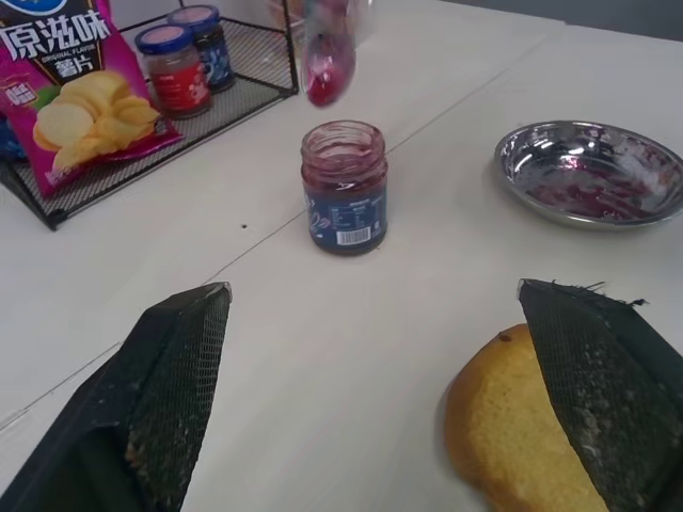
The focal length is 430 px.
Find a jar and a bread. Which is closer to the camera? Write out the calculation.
Jar: at (345, 168), depth ≈ 26.1 cm
Bread: at (508, 445), depth ≈ 19.1 cm
Comparison: 19.1 < 26.1
Closer: bread
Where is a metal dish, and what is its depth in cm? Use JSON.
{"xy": [587, 175], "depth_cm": 34.7}
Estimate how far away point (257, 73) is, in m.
0.555
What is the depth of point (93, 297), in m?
0.301
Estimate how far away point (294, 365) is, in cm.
25.1
